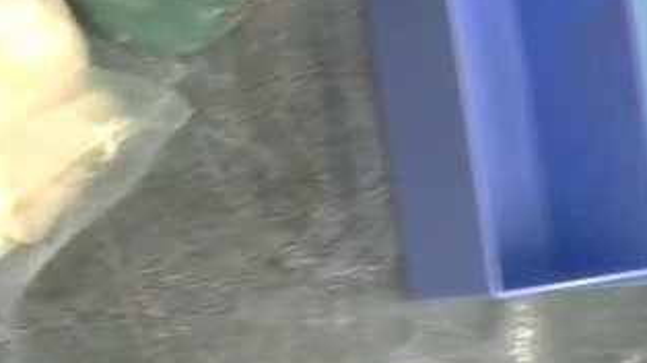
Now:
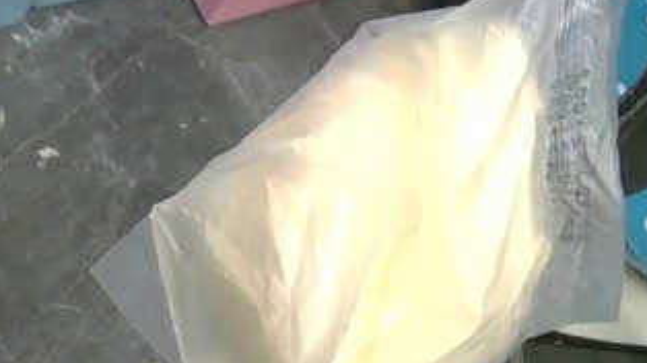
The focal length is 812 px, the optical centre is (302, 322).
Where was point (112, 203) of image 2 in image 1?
out of view
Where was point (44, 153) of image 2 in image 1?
out of view
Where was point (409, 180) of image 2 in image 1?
out of view
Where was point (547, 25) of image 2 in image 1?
out of view
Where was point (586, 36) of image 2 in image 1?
out of view
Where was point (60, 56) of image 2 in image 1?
out of view
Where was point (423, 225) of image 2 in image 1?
out of view
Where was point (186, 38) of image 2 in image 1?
out of view
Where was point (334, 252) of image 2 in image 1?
out of view
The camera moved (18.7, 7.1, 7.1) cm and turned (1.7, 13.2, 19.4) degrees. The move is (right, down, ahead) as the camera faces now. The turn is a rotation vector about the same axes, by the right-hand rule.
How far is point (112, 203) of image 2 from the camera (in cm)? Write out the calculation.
In image 1: out of view, so can't triangulate
Estimated depth ≈ 34.1 cm
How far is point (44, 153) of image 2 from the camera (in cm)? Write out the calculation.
In image 1: out of view, so can't triangulate
Estimated depth ≈ 33.1 cm
